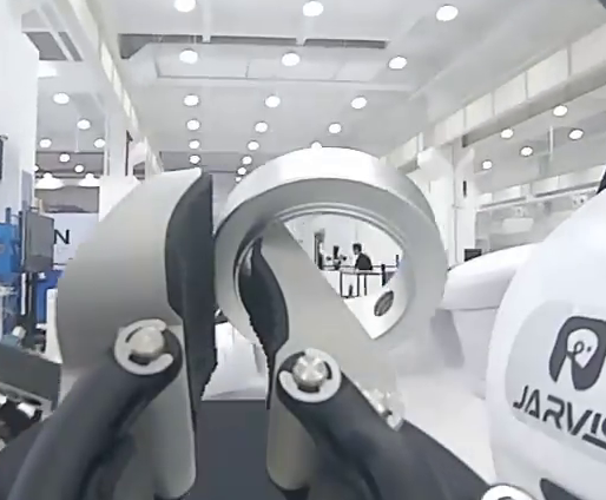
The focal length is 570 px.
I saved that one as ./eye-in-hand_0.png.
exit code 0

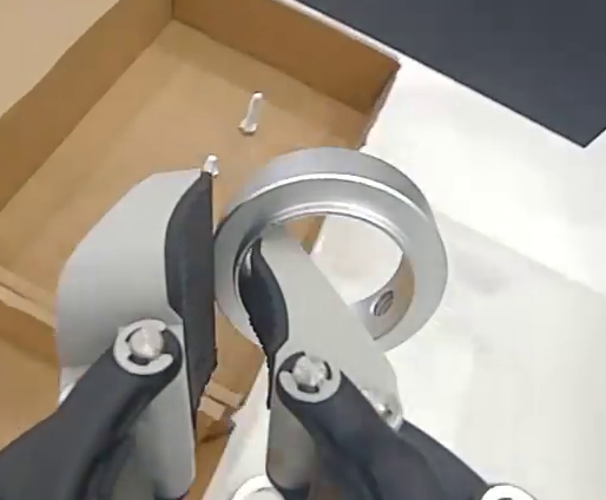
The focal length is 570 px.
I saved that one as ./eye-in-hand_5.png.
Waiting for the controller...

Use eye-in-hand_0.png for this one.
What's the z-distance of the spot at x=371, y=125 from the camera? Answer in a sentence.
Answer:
Seen from the camera, the spot at x=371, y=125 lies at a depth of 9.9 metres.
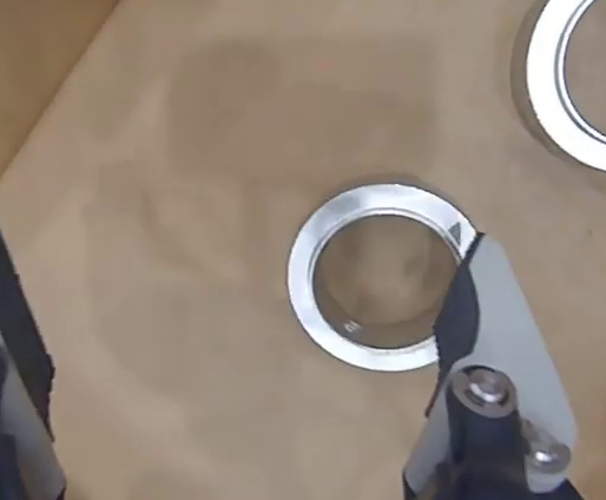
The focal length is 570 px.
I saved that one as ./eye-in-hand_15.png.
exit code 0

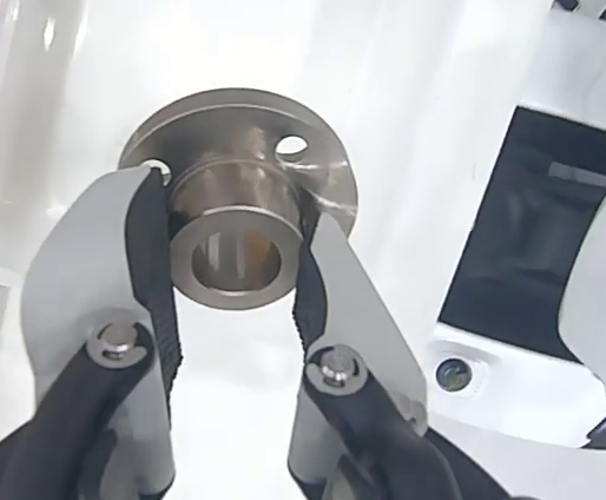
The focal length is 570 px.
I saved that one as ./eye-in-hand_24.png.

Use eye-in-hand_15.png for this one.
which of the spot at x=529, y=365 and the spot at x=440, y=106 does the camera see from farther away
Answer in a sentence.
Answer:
Between the spot at x=529, y=365 and the spot at x=440, y=106, the greater distance from the camera belongs to the spot at x=440, y=106.
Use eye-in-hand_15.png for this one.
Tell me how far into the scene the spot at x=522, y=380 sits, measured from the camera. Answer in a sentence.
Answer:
Judging by eye, the spot at x=522, y=380 is 0.1 metres from the camera.
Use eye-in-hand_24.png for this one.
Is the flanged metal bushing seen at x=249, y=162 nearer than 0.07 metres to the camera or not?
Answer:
No
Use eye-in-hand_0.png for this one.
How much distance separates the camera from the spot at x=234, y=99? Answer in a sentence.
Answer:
The depth of the spot at x=234, y=99 is 9.3 metres.
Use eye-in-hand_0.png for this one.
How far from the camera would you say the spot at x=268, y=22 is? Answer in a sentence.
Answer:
The camera sees the spot at x=268, y=22 at a depth of 8.2 metres.
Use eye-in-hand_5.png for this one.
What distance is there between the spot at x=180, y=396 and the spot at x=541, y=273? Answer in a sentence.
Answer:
In the real scene, the spot at x=180, y=396 and the spot at x=541, y=273 are separated by 0.3 metres, point to point.
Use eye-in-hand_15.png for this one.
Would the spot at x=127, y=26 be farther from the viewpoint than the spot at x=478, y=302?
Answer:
Yes
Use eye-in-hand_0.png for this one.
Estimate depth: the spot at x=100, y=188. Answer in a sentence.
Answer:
The spot at x=100, y=188 sits 8.6 metres from the camera.
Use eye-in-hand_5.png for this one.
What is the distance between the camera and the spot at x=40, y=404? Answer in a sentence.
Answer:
The distance between the lens and the spot at x=40, y=404 is 0.3 metres.
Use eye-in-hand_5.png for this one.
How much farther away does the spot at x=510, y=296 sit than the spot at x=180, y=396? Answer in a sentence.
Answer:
The spot at x=510, y=296 is more remote from the camera than the spot at x=180, y=396 by 0.3 metres.
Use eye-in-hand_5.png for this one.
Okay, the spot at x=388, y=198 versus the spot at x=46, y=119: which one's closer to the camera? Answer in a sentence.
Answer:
Of the two, the spot at x=388, y=198 and the spot at x=46, y=119, the one nearest the camera is the spot at x=388, y=198.
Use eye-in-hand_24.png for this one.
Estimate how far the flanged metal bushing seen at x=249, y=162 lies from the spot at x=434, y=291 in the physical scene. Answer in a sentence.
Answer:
Taking depth into account, the spot at x=434, y=291 and the flanged metal bushing seen at x=249, y=162 are 0.3 metres apart.
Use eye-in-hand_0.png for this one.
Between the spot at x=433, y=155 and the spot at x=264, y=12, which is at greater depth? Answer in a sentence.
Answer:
Comparing the spot at x=264, y=12 and the spot at x=433, y=155, the more distant object is the spot at x=433, y=155.
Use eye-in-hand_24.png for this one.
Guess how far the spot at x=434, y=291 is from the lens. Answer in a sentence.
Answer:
The distance between the lens and the spot at x=434, y=291 is 0.4 metres.
